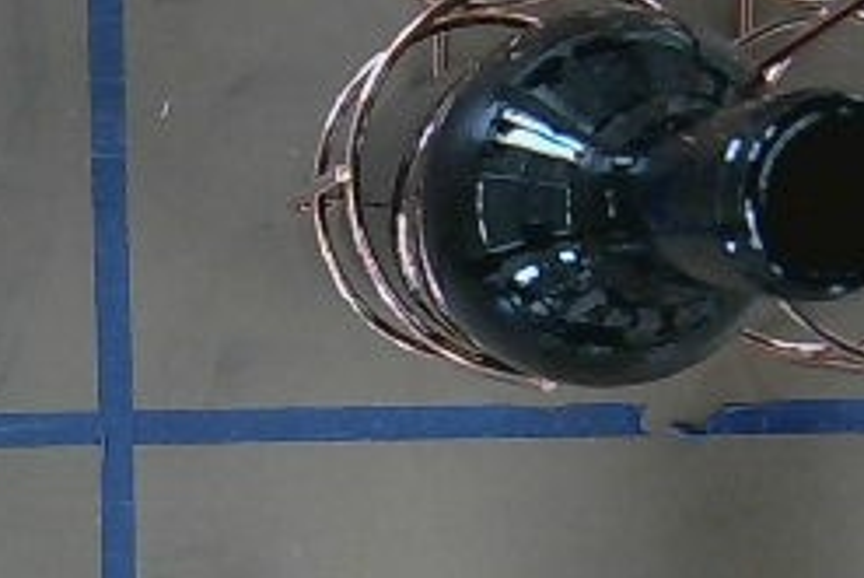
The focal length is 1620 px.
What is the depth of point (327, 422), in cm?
46.8
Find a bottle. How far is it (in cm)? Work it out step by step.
Position in the image: (603, 187)
Edge pixels: (574, 16), (718, 343)
Apparent span = √((718 − 574)² + (343 − 16)²) = 357 px
Real span ≈ 6.7 cm
Depth = focal length × real span ÷ apparent span = 1620 × 6.7 ÷ 357 = 30.4 cm
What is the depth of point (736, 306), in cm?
30.3
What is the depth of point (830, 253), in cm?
21.4
